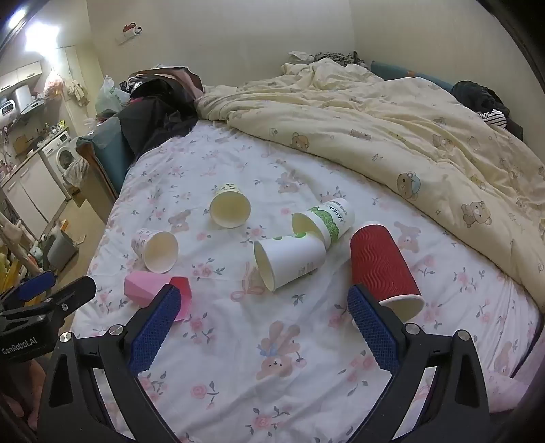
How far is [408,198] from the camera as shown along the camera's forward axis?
32.2cm

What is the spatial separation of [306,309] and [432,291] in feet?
0.61

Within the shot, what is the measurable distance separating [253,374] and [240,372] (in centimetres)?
1.6

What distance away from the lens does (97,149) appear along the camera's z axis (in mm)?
426

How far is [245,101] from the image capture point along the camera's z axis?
679mm

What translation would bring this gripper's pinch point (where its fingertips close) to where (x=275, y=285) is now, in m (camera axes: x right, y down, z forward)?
(0.013, 0.034, 0.117)

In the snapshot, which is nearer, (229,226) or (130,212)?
(229,226)

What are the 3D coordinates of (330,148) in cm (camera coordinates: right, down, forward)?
(14.8, -17.5, 43.1)

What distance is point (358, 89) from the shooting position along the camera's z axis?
0.70 meters

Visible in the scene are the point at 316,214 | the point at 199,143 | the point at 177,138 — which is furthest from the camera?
the point at 177,138

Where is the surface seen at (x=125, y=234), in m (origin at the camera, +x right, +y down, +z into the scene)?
(-0.299, 0.016, 0.380)

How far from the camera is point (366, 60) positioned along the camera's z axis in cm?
105.3

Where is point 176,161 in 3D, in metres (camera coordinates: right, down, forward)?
(-0.263, -0.197, 0.572)

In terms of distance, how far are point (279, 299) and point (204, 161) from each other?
1.455 ft

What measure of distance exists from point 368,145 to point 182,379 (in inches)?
20.62

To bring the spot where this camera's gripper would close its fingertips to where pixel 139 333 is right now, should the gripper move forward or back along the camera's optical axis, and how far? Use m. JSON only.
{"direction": "back", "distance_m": 0.064}

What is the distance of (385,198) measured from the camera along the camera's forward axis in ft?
1.15

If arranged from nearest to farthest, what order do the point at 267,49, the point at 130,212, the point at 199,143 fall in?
1. the point at 130,212
2. the point at 199,143
3. the point at 267,49

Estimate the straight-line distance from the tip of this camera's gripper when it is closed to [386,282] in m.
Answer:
0.14

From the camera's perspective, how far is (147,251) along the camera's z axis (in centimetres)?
28.3

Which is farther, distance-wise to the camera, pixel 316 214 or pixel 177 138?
pixel 177 138

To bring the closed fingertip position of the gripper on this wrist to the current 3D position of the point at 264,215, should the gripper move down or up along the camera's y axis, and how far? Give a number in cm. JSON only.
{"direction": "up", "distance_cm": 5.6}

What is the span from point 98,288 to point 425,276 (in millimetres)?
546

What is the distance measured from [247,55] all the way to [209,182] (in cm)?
129.5

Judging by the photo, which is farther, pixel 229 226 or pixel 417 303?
pixel 229 226

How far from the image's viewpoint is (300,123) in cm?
49.2

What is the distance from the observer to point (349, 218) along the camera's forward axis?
0.975 feet
